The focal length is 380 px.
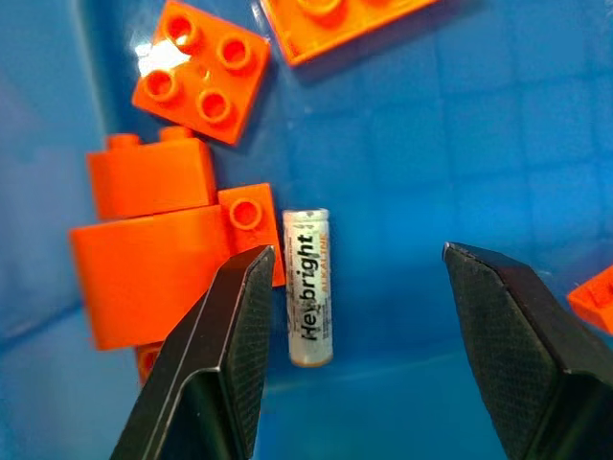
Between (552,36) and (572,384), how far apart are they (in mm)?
119

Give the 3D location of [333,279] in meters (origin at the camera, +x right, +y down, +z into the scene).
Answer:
(0.010, 0.016, 0.122)

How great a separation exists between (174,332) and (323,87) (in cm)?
8.3

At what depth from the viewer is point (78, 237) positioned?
86 mm

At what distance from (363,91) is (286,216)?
46 millimetres

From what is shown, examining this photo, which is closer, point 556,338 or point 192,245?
point 556,338

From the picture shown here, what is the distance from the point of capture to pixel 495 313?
0.246 feet

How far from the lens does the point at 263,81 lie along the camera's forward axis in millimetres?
112

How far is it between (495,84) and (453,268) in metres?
0.067

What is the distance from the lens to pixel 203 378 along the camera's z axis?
5.9 centimetres

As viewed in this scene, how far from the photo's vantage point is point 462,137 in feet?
0.405

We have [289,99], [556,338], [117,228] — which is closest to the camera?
[556,338]

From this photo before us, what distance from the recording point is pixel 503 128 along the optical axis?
0.412ft

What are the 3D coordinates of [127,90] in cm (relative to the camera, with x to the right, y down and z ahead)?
(-5.0, -4.0, 10.7)

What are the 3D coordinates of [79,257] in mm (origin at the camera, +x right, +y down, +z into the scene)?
(-52, 6, 87)

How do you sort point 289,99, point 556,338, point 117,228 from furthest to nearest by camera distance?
point 289,99 → point 117,228 → point 556,338

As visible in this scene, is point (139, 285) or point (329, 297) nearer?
point (139, 285)

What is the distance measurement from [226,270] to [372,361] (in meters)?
0.066

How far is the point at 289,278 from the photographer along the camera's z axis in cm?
11.5

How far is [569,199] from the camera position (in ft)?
0.429

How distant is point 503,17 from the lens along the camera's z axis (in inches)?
4.79

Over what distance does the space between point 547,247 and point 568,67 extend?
6.2 centimetres

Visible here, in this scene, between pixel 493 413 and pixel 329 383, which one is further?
pixel 329 383
